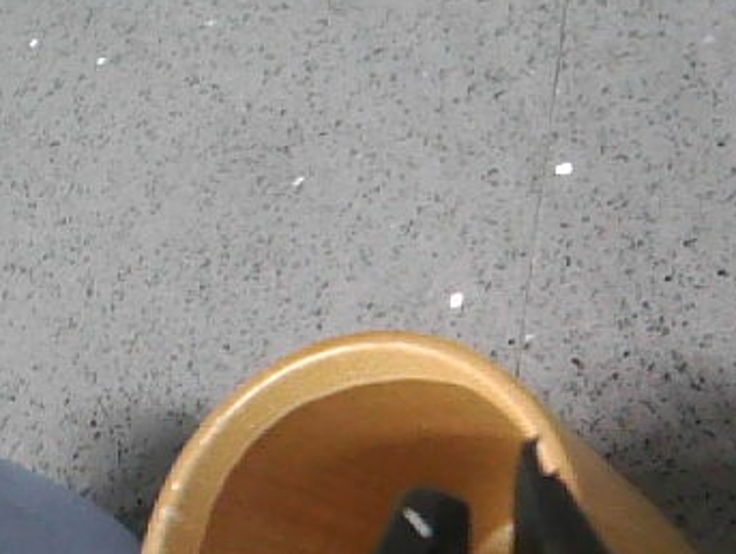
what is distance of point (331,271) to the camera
Approximately 36.5 centimetres
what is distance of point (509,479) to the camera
Approximately 24.8 centimetres
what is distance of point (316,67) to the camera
Approximately 40.7 centimetres
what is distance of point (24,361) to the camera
Approximately 41.5 centimetres
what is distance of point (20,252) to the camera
Approximately 44.1 centimetres
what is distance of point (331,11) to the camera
Approximately 41.5 centimetres
